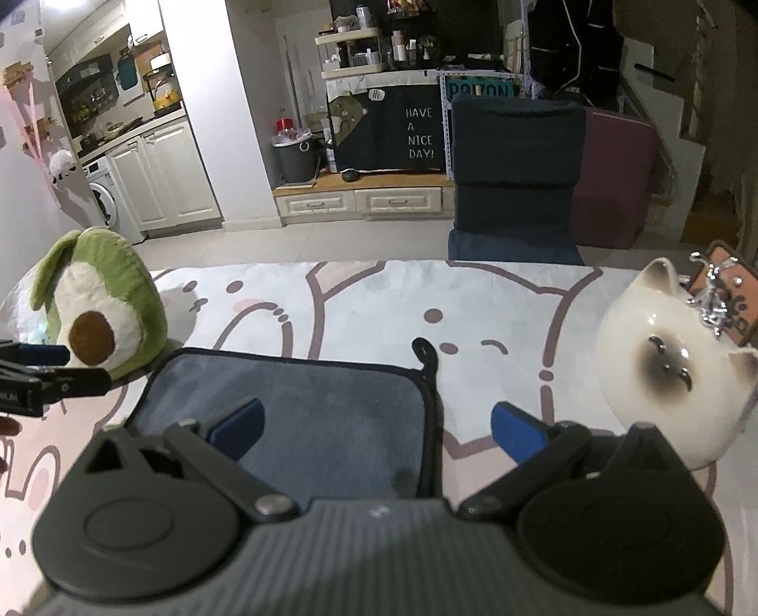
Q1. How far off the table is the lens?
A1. Roughly 10.4 inches

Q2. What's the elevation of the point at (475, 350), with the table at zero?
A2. Roughly 0.0 inches

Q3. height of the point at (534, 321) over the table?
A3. Roughly 0.0 inches

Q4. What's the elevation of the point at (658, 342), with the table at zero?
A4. Roughly 3.4 inches

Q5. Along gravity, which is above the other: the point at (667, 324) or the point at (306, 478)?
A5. The point at (667, 324)

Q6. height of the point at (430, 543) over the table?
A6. Roughly 8.1 inches

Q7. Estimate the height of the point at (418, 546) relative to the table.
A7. Roughly 8.1 inches

